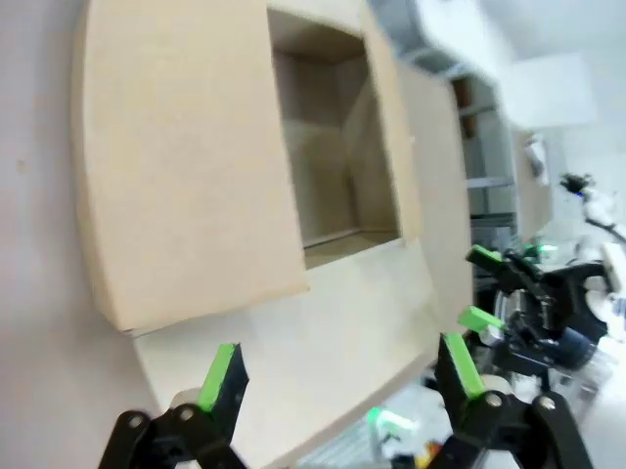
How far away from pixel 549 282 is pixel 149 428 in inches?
15.76

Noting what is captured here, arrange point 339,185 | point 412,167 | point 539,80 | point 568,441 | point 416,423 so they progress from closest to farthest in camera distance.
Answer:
point 568,441, point 412,167, point 339,185, point 416,423, point 539,80

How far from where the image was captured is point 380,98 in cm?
30.5

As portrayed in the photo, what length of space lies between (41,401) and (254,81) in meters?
0.317

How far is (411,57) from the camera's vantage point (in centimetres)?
103.1

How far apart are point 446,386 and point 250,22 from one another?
0.786ft

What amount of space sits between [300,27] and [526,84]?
176.4 centimetres

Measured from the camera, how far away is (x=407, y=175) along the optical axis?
361mm

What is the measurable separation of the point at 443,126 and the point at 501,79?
104.1 cm

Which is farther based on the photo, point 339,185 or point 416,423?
point 416,423

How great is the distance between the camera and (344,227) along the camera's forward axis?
18.65 inches

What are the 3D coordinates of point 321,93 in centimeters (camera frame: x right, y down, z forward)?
(1.1, -19.7, 45.0)

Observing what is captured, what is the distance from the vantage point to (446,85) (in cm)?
73.7

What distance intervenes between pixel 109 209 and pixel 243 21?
0.151m

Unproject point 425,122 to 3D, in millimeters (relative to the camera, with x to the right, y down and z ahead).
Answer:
(222, -230, 649)

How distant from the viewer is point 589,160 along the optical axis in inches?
82.58

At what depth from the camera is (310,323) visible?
294mm

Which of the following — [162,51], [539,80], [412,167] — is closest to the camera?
[162,51]

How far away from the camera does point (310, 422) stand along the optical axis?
0.269 meters

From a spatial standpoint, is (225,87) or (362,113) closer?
(225,87)

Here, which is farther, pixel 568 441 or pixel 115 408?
pixel 115 408

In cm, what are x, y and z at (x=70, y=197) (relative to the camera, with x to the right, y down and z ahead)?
(-20.7, -3.6, 25.3)

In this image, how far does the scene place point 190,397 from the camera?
0.357 ft
